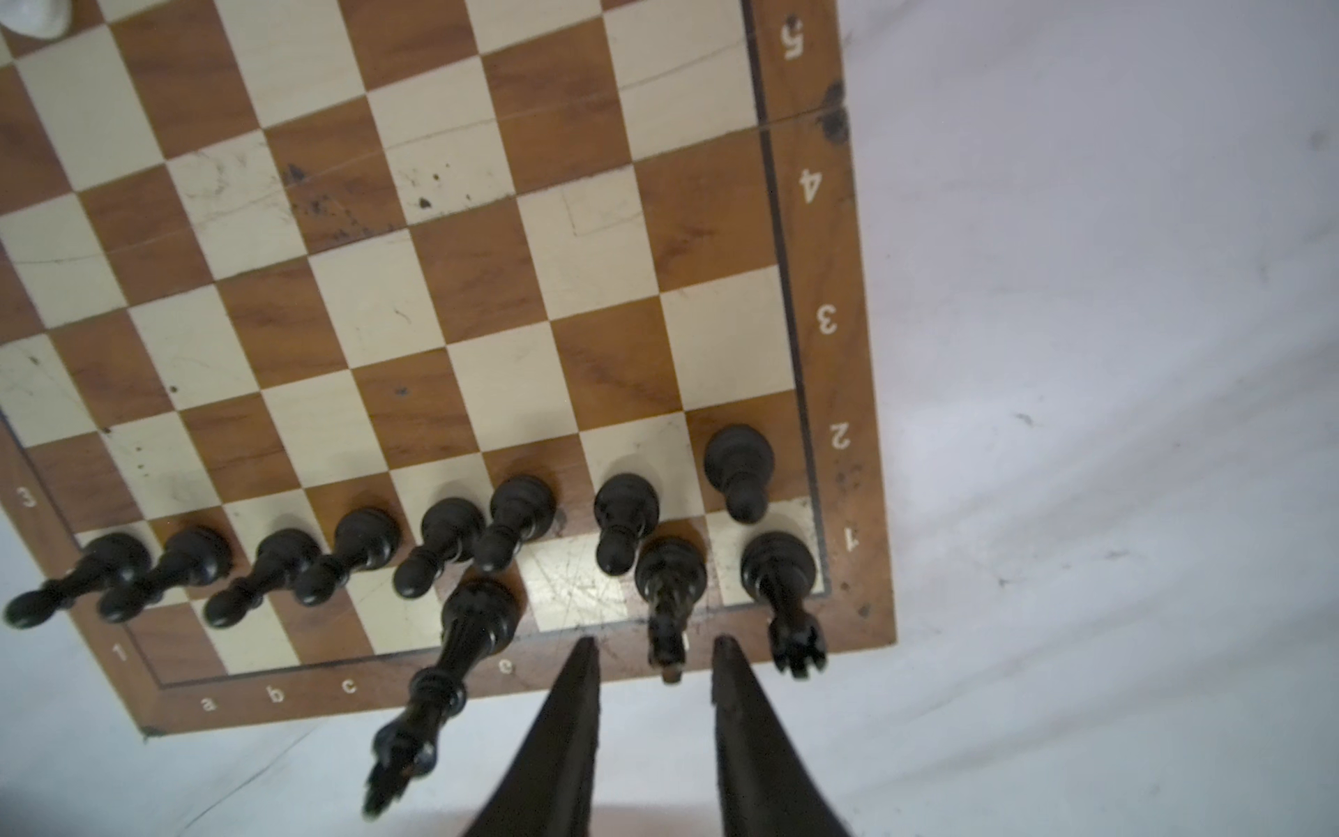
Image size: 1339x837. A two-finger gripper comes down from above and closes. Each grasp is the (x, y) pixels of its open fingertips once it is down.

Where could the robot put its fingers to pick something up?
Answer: [[307, 485], [412, 594]]

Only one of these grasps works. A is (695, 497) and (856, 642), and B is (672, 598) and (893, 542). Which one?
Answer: B

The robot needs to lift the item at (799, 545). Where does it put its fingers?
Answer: [[760, 623], [795, 534]]

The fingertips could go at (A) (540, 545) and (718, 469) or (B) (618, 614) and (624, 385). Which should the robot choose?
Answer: B

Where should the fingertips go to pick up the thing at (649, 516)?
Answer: [[619, 598], [633, 408]]

